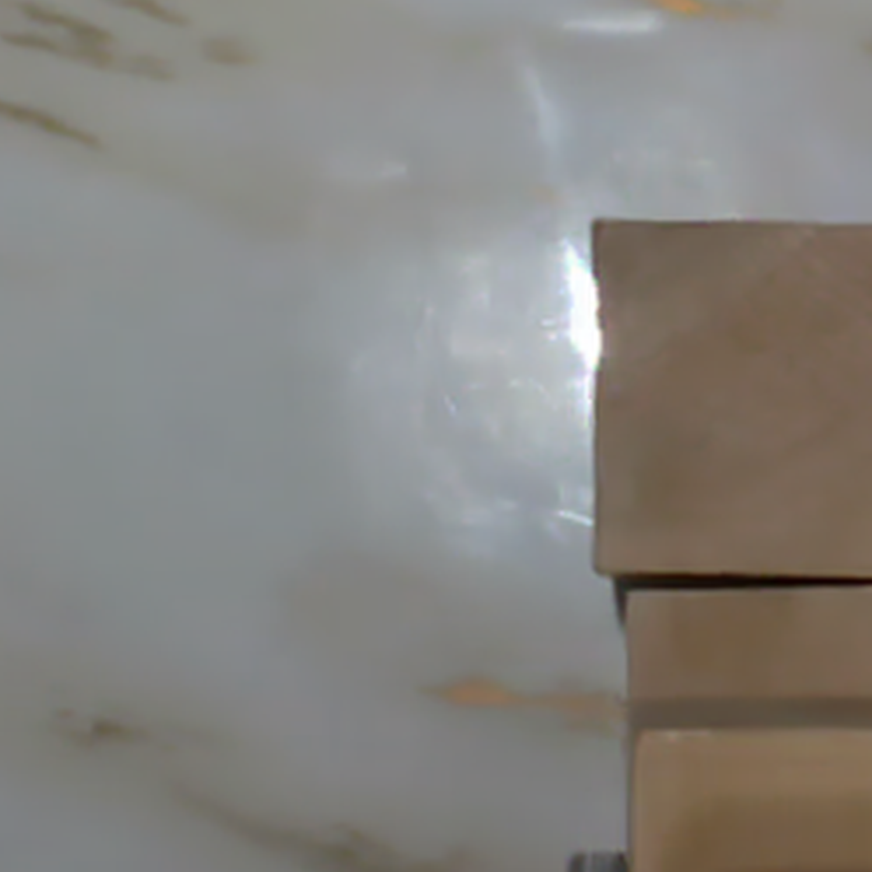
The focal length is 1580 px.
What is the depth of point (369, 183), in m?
0.323
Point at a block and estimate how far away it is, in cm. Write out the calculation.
Pixel: (768, 376)
Edge pixels: (770, 225), (770, 576)
Span in the image = 576 - 225 = 351 px
Real span: about 5.7 cm
Distance from the camera = focal length * real span / span in the image = 1580 * 5.7 / 351 = 25.7 cm
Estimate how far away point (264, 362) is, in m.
0.322
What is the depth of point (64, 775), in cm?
31.9
